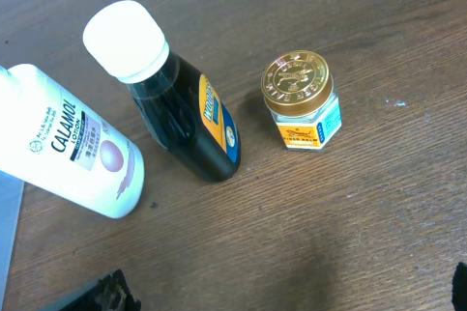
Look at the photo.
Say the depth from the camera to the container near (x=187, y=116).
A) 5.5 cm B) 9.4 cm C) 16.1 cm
C
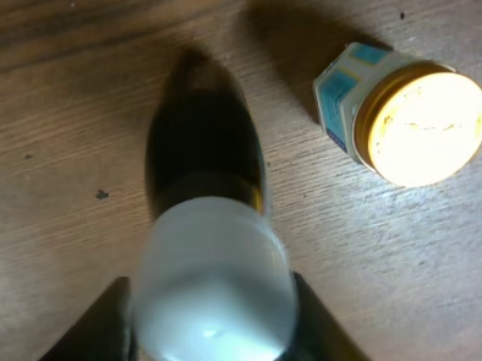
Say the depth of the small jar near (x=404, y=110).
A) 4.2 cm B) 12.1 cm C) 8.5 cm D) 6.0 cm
B
